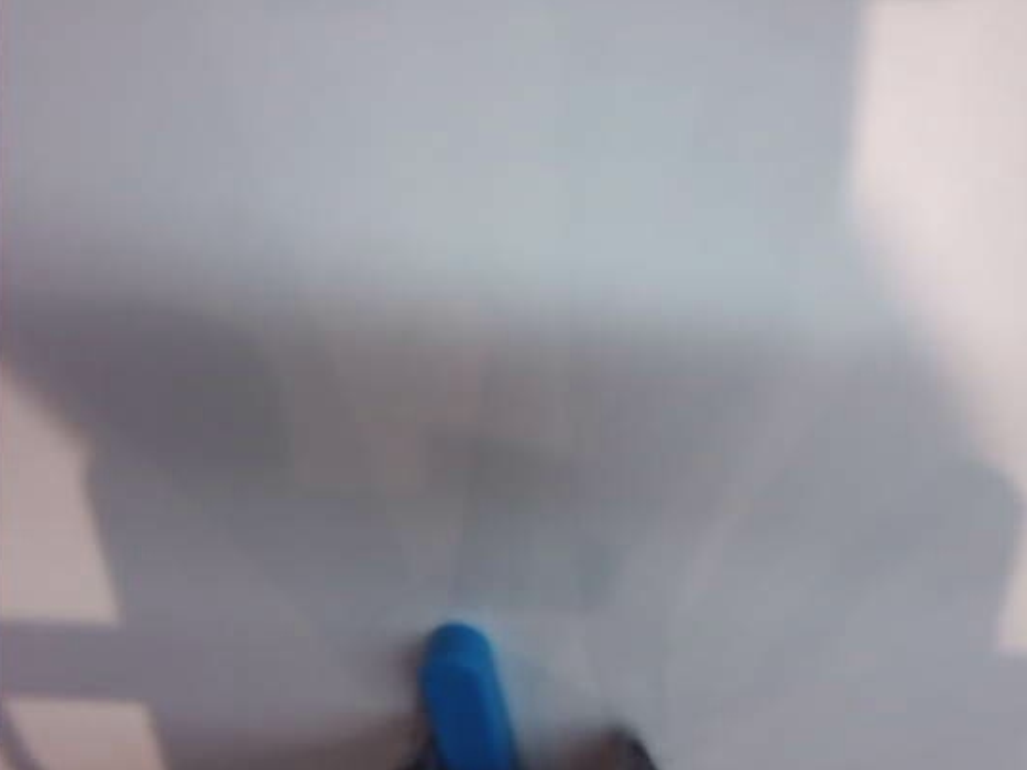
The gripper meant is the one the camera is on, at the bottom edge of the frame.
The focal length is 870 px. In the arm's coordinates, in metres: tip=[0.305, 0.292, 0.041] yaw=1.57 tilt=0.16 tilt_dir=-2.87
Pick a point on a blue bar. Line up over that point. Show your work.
Blue bar: pixel (471, 738)
Spot straight below the gripper: (530, 757)
Gap right in the picture ≈ -0.005 m
Gap up in the picture ≈ 0.006 m
Picture right, in the arm's axes = (cos(yaw), sin(yaw)) = (cos(1.57), sin(1.57)) = (0.001, 1.000)
Picture up, in the arm's axes = (-sin(yaw), cos(yaw)) = (-1.000, 0.001)
Move = gap right × picture right + gap up × picture up = -0.005 × (0.001, 1.000) + 0.006 × (-1.000, 0.001) = (-0.006, -0.005) m
Target = tip + move = (0.305, 0.292) + (-0.006, -0.005) = (0.299, 0.287) m
Length of the move = √((-0.006)² + (-0.005)²) = 0.008 m
Lined up to begin with (within 0.02 m)? 0.008 < 0.02, so yes
